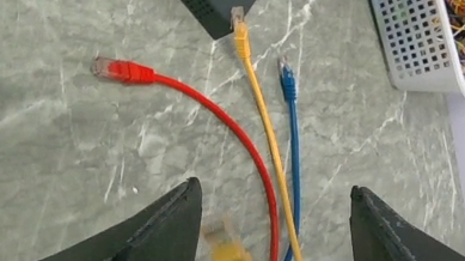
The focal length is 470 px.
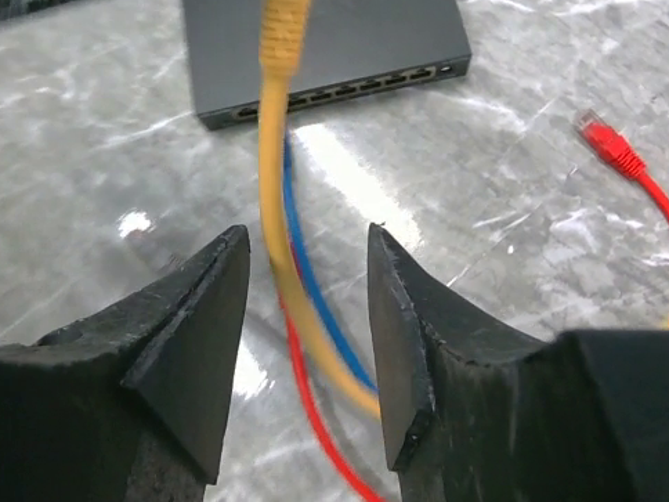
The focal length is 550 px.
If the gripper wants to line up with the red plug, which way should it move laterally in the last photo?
Right
